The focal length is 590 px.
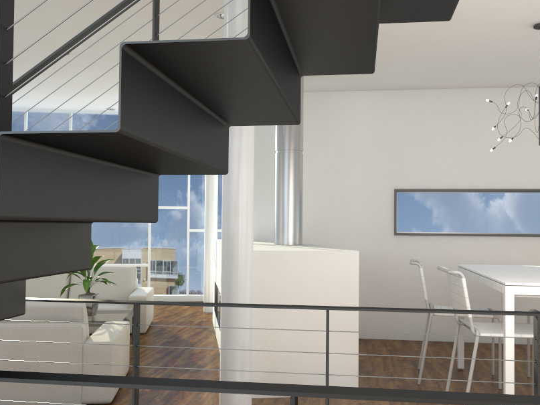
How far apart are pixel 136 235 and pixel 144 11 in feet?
13.7

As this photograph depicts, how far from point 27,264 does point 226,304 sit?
2.25 ft

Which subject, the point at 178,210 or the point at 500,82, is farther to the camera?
the point at 178,210

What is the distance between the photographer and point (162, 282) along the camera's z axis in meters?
7.70

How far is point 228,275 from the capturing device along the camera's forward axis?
8.85 ft

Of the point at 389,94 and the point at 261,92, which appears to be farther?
the point at 389,94

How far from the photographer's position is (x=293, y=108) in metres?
1.79

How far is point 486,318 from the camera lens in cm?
506

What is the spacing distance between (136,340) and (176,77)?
1.12 meters

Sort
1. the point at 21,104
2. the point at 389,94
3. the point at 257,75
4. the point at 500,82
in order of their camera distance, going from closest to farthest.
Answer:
the point at 257,75 < the point at 500,82 < the point at 389,94 < the point at 21,104

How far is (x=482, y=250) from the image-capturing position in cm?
509

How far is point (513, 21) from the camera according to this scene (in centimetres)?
348

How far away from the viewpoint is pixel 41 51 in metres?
4.93

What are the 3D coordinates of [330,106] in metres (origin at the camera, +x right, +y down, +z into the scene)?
(0.54, -0.86, 5.34)

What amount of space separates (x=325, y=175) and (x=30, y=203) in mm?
4189

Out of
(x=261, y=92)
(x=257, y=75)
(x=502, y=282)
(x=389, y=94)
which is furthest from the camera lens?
(x=389, y=94)

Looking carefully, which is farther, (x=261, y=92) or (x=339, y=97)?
(x=339, y=97)

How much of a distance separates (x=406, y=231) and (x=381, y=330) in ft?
2.94

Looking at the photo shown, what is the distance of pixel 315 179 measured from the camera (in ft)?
17.5

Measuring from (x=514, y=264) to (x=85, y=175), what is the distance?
4.40 metres

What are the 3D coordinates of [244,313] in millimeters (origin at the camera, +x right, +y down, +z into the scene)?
(-115, 505, 2691)

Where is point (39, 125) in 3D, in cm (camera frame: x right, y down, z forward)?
(-293, -98, 757)

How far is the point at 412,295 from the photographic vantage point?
516 cm
